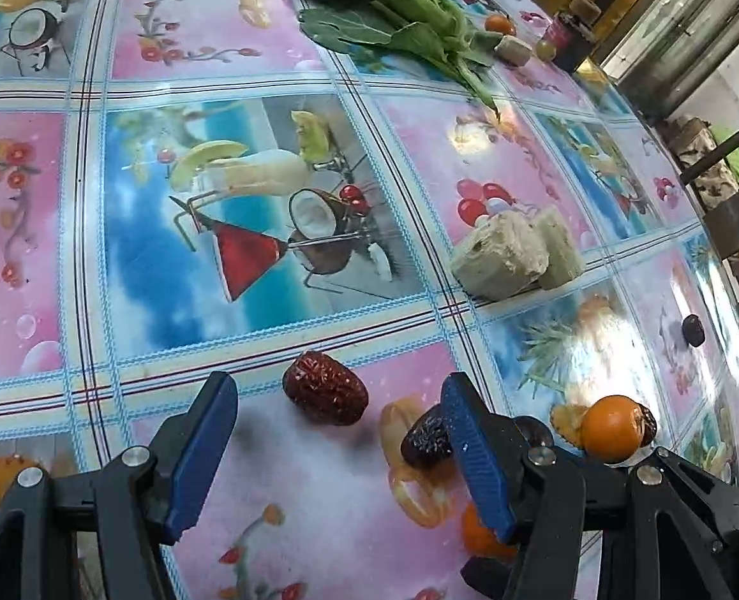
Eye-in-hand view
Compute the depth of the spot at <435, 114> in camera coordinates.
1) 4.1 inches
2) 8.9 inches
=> 2) 8.9 inches
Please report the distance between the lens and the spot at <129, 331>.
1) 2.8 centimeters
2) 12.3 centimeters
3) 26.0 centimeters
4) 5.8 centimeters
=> 2) 12.3 centimeters
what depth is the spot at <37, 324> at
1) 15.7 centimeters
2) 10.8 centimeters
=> 2) 10.8 centimeters
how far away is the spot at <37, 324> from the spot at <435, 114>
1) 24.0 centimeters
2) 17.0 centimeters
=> 1) 24.0 centimeters
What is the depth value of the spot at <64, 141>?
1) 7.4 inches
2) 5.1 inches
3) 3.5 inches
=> 2) 5.1 inches
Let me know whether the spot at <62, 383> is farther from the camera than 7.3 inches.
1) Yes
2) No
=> 2) No
